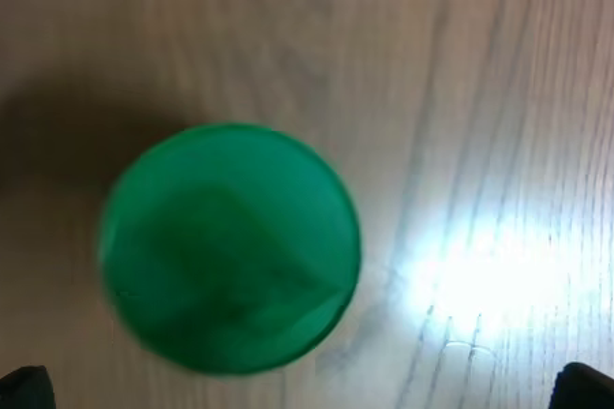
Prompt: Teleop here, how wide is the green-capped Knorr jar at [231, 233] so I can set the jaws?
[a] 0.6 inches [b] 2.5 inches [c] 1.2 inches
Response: b

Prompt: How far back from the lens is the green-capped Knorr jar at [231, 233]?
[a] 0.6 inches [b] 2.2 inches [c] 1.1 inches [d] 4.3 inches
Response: d

